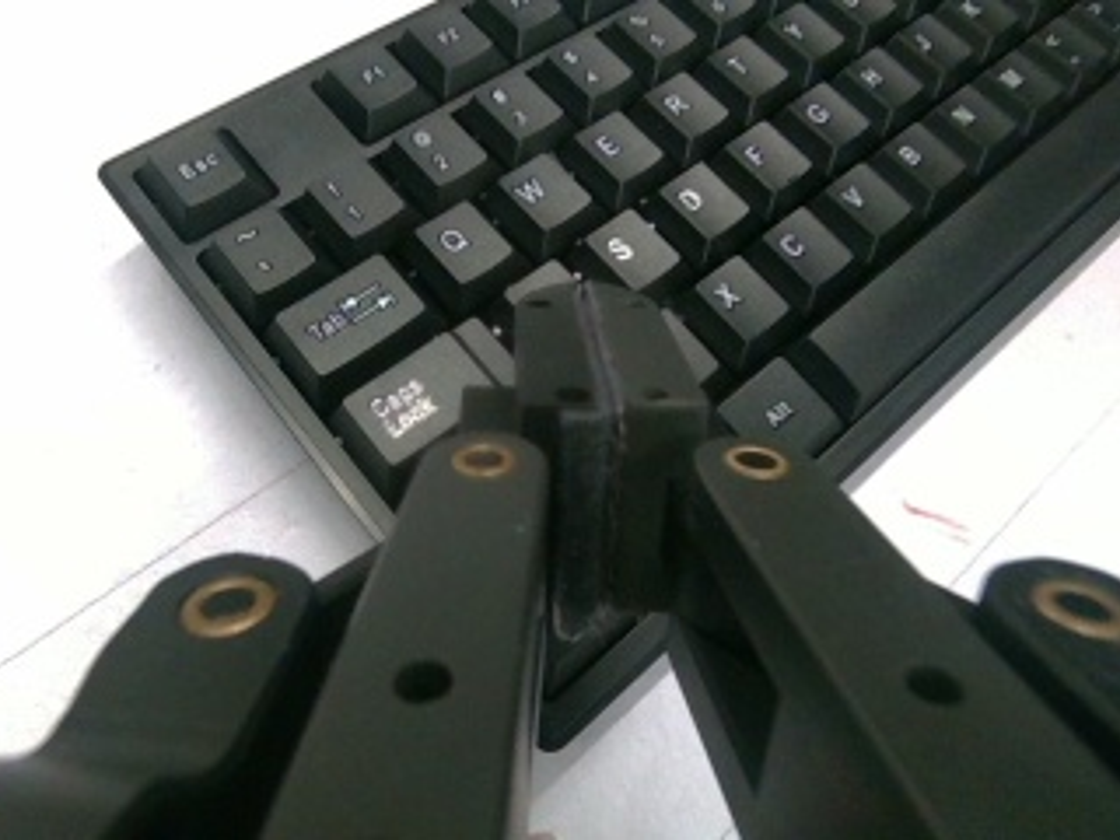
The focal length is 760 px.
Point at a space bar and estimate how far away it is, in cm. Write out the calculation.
Location: (883, 330)
Edges: (959, 209), (1014, 273)
Apparent size = √((1014 − 959)² + (273 − 209)²) = 84 px
Real size ≈ 1.6 cm
Depth = focal length × real size ÷ apparent size = 760 × 1.6 ÷ 84 = 14.5 cm
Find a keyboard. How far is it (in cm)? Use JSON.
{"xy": [838, 169], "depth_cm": 15.5}
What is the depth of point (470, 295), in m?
0.131
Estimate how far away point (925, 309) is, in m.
0.141
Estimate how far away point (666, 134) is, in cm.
15.0
